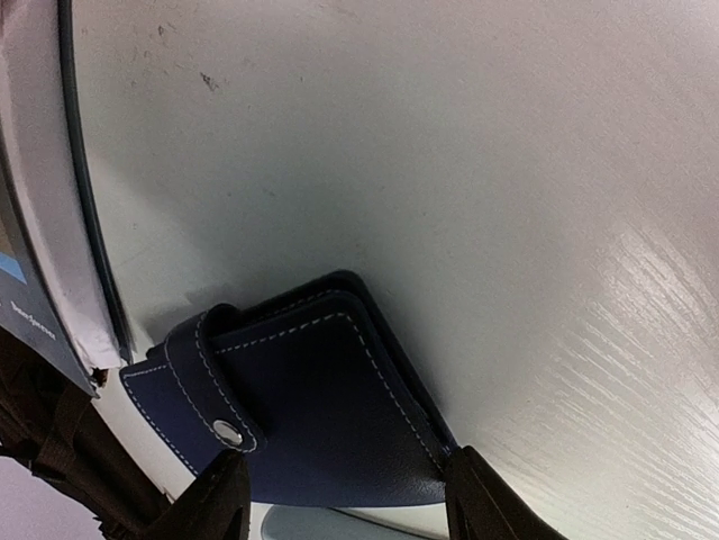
### The wallet at <315, 405> — how far ahead of the fingertips along the approach axis, in millimeters?
8

### Gripper pointing at the wallet at <315, 405> with under 40 millimetres of offset from its axis?
yes

